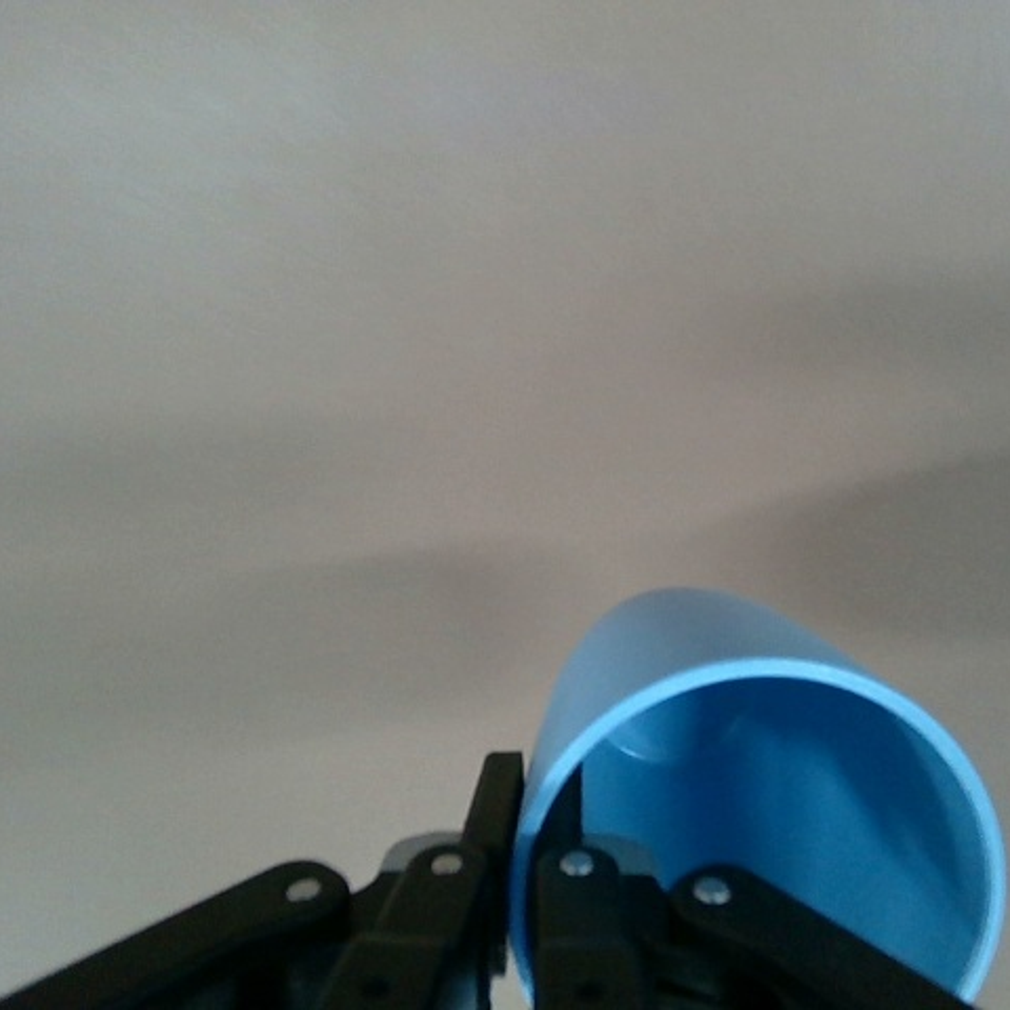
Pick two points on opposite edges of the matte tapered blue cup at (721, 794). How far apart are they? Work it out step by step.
Actual size: about 7.1 cm
Opposite edges: (527, 794), (985, 794)
Apparent size = 985 - 527 = 458 px
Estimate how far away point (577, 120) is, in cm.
27.4
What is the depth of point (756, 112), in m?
0.271
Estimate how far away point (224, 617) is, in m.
0.348
